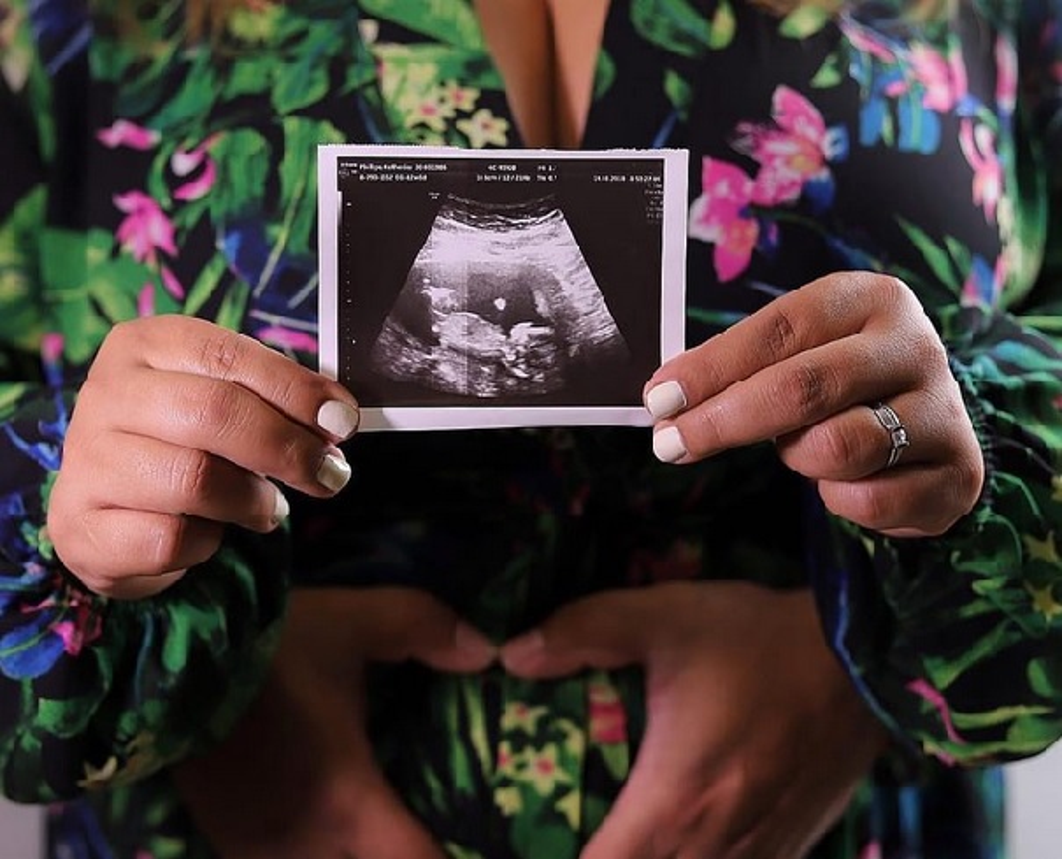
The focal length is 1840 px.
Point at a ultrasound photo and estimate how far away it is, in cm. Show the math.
Location: (499, 283)
Opposite edges: (320, 290), (681, 276)
Size in the image = sqrt((681 - 320)^2 + (290 - 276)^2) = 361 px
Actual size: about 10.9 cm
Distance from the camera = focal length * actual size / size in the image = 1840 * 10.9 / 361 = 55.6 cm
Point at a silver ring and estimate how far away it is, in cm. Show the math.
Location: (892, 431)
Opposite edges: (883, 403), (899, 459)
Size in the image = sqrt((899 - 883)^2 + (459 - 403)^2) = 58 px
Actual size: about 1.7 cm
Distance from the camera = focal length * actual size / size in the image = 1840 * 1.7 / 58 = 53.9 cm
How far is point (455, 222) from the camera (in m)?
0.547
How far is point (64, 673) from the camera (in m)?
0.568
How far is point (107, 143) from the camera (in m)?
0.620
